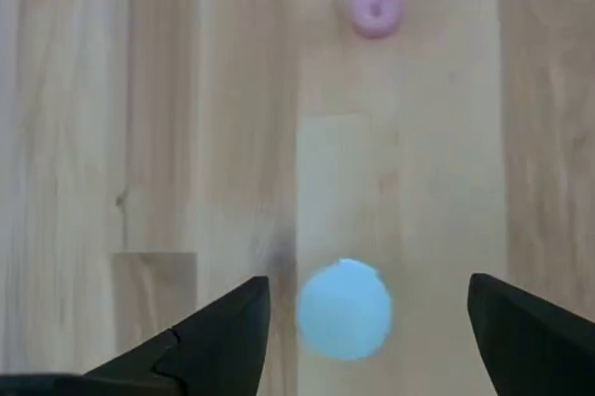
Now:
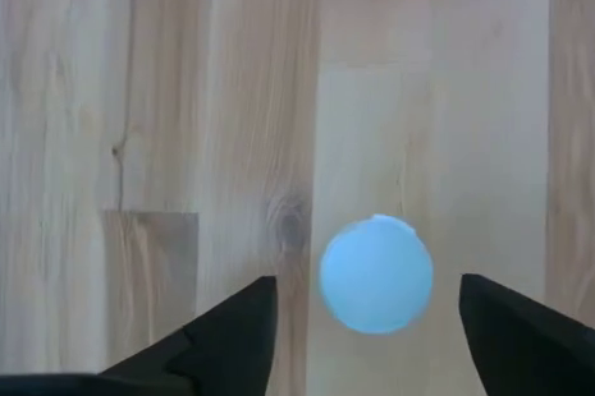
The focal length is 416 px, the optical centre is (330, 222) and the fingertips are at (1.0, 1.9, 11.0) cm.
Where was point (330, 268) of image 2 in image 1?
[306, 307]
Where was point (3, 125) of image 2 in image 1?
[18, 183]
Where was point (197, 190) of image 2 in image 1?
[193, 233]
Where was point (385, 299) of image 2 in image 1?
[353, 333]
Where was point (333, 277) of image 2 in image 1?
[308, 315]
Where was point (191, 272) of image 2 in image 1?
[191, 304]
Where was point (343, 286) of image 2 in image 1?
[320, 320]
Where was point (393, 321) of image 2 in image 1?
[364, 349]
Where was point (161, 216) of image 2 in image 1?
[163, 256]
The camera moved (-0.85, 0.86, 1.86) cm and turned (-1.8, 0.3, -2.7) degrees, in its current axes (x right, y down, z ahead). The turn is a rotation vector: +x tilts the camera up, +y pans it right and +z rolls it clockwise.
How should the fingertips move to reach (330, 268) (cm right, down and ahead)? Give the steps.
Same point in image 1: (306, 307)
Lens distortion: small
Without the rotation = (306, 307) rotated by (1.8, -0.3, 2.7) degrees = (300, 292)
Parallax in x = 300 - 330 = -30 px
Pixels from centre = 300 - 330 = -30 px
Depth = (focal length * move right - pixels from centre * move ahead) / parallax = (416 * (-0.85) - (-30) * 1.86) / (-30) = (-353.6 - (-55.8)) / (-30) = -297.8 / (-30) = 9.9 cm
Right of the camera = (x - centre x) * depth / focal length = (330 - 330) * 9.9 / 416 = 0.0 cm
Down from the camera = (y - centre y) * depth / focal length = (268 - 222) * 9.9 / 416 = 1.1 cm
From the fingertips = (right, down, depth) - fingertips = (0.0, 1.1, 9.9) - (1.0, 1.9, 11.0) = (-1.0, -0.8, -1.1) cm
Would closing now pinch that exact spot? maybe
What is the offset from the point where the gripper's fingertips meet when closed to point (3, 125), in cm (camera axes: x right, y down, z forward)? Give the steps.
Same point in image 1: (18, 183)
Lens distortion: small
Without the rotation = (18, 183) rotated by (1.8, -0.3, 2.7) degrees = (16, 155)
Parallax in y = 155 - 125 = 30 px
Pixels from centre = 155 - 222 = -67 px
Depth = (focal length * move down - pixels from centre * move ahead) / parallax = (416 * 0.86 - (-67) * 1.86) / 30 = (357.76 - (-124.62)) / 30 = 482.38 / 30 = 16.1 cm
Right of the camera ≈ -12.9 cm
Down from the camera ≈ -3.8 cm
From the fingertips = (right, down, depth) - fingertips = (-12.9, -3.8, 16.1) - (1.0, 1.9, 11.0) = (-13.9, -5.7, 5.1) cm
Would closing now pinch that exact spot? no
